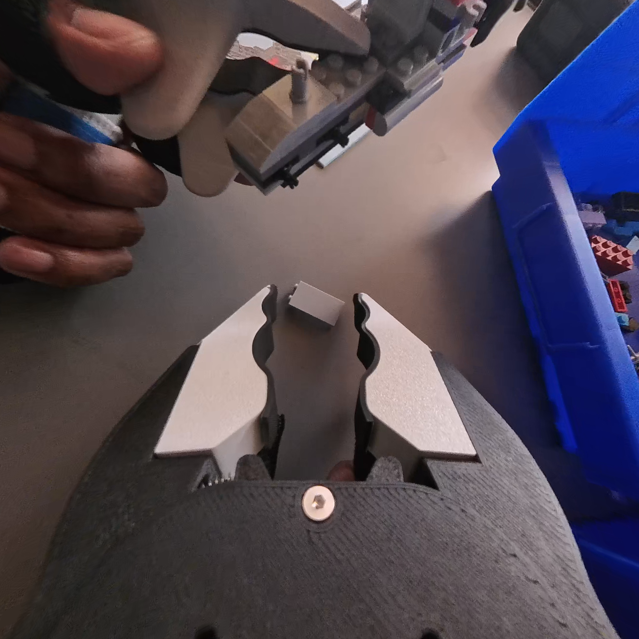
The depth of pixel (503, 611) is 1.6 in.
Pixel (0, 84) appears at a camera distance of 3.4 in.
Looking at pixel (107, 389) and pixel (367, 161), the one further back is pixel (367, 161).
